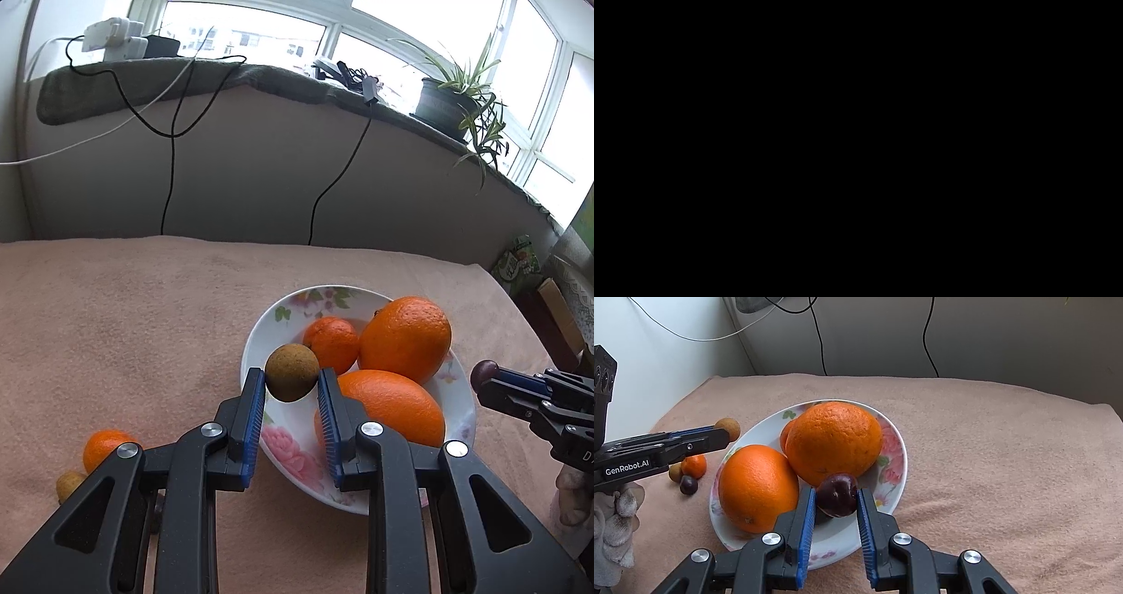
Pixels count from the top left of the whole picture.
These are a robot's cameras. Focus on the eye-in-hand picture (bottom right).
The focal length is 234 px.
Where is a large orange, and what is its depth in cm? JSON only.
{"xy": [834, 443], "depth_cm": 15.2}
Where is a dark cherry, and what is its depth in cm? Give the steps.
Position in the image: (837, 493)
Edge pixels: (836, 474), (836, 517)
Size in pixels = 517 - 474 = 43 px
Actual size ≈ 2.2 cm
Depth = focal length · actual size / size in pixels = 234 · 2.2 / 43 = 12.0 cm
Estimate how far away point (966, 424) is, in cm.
21.5
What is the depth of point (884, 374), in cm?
46.3
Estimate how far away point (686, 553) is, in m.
0.179
